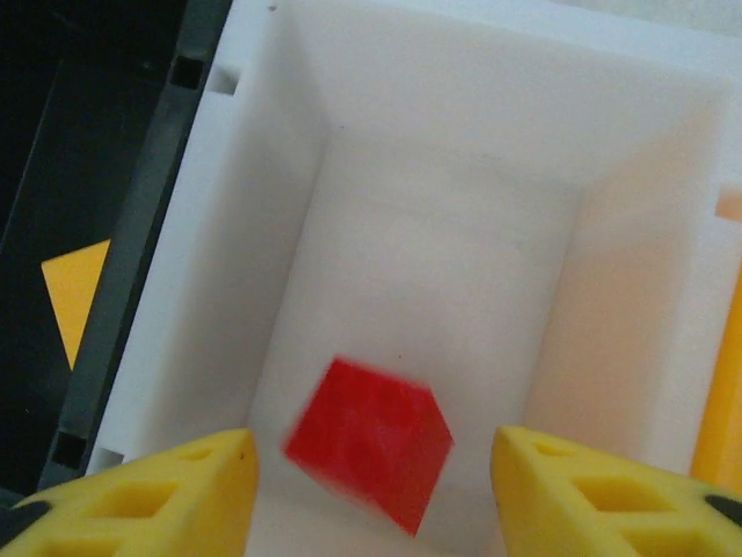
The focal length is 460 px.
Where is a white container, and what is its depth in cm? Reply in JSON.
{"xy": [459, 196], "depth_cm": 17.1}
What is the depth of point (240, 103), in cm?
10.3
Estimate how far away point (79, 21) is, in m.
0.150
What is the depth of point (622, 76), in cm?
10.1
